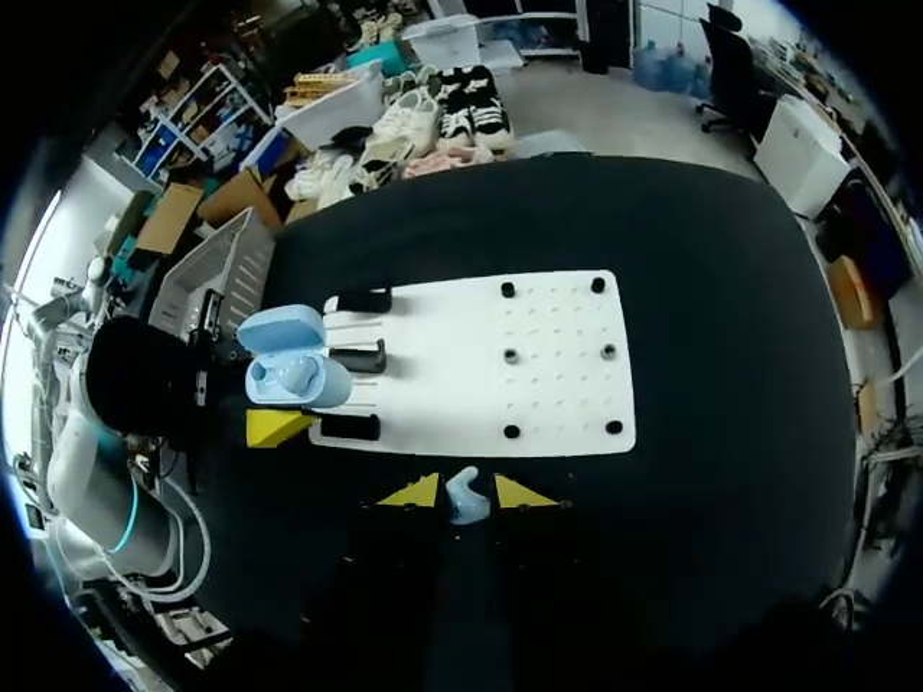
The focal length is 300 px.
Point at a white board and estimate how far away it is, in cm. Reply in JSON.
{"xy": [447, 397], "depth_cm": 25.3}
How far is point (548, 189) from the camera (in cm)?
30.0
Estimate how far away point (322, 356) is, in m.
0.119
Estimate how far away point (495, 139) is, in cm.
62.1
